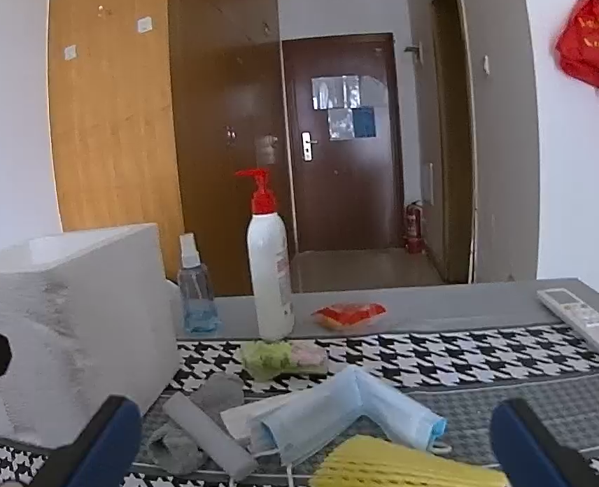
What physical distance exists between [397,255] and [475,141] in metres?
1.788

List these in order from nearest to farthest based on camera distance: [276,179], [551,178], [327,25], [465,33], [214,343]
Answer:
[214,343], [551,178], [465,33], [276,179], [327,25]

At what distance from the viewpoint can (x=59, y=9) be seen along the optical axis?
1.423 metres

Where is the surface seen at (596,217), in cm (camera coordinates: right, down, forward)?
(103.1, -11.2, 123.6)

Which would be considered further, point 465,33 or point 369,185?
point 369,185

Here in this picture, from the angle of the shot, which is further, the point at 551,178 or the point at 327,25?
the point at 327,25

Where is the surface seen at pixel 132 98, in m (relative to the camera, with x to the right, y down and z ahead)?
(-0.632, -0.558, 1.478)

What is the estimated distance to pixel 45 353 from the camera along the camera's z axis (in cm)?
26.5

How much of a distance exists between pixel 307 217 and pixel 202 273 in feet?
11.554

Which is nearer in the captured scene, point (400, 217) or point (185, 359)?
point (185, 359)

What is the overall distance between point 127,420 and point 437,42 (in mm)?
2988

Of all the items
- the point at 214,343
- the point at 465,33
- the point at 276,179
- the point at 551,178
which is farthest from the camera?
the point at 276,179

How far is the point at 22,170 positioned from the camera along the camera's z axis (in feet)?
4.549

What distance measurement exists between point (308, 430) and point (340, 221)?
12.317 ft

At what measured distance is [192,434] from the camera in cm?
29.8

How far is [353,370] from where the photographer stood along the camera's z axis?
1.052 ft

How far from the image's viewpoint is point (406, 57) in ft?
11.823

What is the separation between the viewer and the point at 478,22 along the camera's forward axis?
166.9 centimetres

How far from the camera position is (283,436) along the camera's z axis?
0.272m

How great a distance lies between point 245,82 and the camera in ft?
8.189

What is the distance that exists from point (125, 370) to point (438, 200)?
116.60 inches

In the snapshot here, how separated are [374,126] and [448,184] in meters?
1.285

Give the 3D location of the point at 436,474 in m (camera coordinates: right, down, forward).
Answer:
(0.081, 0.136, 0.219)
